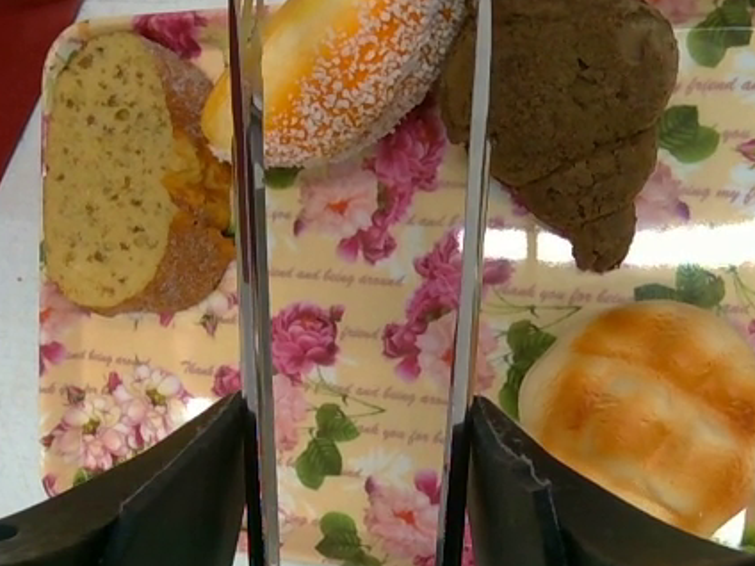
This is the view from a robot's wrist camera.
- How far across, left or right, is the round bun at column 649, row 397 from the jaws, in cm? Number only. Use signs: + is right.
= 8.3
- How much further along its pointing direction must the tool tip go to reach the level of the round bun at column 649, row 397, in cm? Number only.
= 3.3
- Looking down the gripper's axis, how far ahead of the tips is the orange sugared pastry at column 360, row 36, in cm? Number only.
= 11.4
